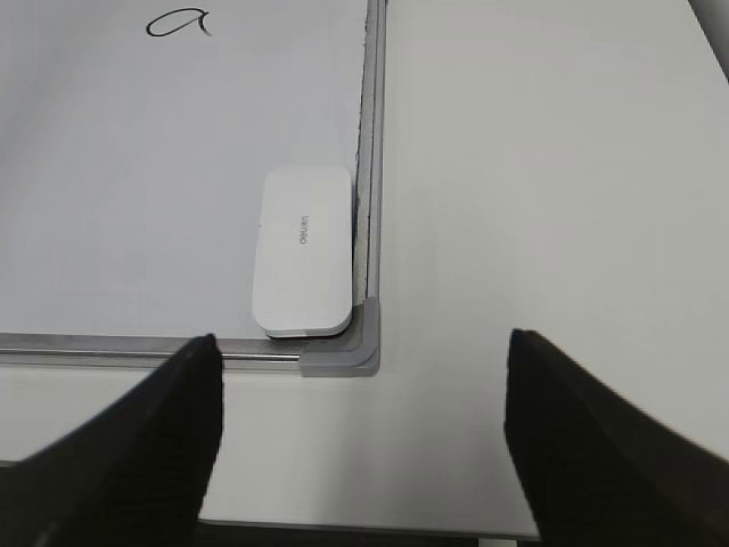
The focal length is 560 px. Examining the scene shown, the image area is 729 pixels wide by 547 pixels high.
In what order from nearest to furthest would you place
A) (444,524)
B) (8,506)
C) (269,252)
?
1. (8,506)
2. (444,524)
3. (269,252)

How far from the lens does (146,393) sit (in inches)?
3.61

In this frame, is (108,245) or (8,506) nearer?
(8,506)

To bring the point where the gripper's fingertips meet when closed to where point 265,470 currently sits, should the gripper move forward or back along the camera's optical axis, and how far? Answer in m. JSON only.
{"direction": "forward", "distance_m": 0.195}

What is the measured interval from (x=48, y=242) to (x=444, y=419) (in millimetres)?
309

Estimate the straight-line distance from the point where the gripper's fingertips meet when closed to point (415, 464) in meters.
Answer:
0.22

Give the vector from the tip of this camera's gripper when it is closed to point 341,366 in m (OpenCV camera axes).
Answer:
(-0.015, 0.043, 0.218)

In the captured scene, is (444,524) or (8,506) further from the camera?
(444,524)

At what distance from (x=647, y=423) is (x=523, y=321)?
28.5 cm

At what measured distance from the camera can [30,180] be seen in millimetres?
449

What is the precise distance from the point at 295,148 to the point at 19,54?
315 mm

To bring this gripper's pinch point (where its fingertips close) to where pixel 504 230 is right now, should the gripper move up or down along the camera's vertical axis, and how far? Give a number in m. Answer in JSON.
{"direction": "up", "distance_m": 0.041}

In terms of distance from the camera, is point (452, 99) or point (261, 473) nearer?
point (261, 473)

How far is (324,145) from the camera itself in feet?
1.49

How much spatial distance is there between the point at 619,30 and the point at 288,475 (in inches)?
19.35

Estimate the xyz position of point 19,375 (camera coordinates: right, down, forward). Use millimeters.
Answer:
(-219, 77, 355)

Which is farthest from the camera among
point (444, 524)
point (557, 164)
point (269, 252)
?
point (557, 164)

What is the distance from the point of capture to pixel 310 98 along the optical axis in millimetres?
491

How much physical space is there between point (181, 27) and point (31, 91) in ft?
0.50

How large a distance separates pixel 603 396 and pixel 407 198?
34.1cm

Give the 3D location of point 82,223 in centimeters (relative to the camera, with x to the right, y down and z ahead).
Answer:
(-21.2, -2.2, 42.0)

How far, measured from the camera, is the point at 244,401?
1.115 feet

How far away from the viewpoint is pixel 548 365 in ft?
0.33

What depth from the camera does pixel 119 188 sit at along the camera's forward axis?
43.9 cm

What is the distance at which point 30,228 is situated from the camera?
419mm

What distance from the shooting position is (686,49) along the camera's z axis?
514 mm

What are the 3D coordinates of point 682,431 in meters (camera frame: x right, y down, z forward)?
(0.178, 0.101, 0.317)
